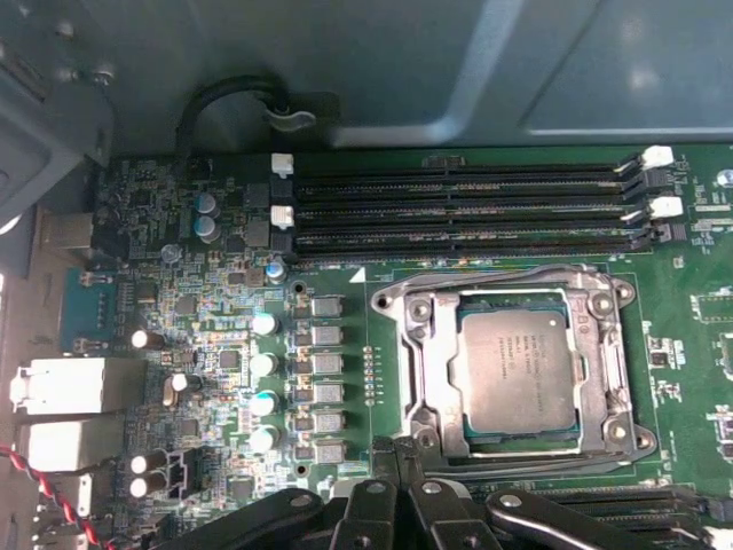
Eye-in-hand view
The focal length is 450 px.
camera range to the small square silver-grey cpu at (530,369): 16.3 cm.
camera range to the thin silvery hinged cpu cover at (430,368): 16.4 cm.
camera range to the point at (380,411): 16.7 cm.
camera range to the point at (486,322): 16.5 cm.
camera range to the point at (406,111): 17.1 cm.
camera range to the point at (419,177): 18.3 cm.
